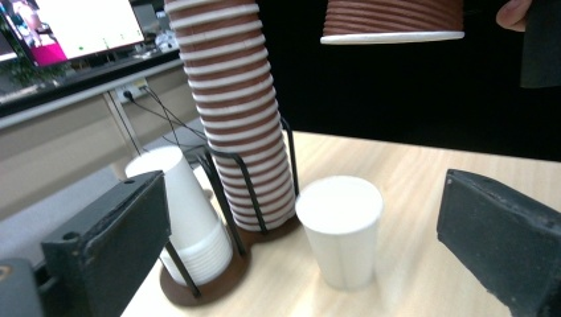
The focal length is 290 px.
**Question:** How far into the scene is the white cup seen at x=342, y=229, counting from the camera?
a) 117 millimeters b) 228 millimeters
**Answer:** b

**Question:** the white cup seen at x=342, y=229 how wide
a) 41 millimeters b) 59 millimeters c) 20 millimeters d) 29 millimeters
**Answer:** b

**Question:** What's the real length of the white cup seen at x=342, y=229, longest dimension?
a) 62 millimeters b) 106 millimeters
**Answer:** b

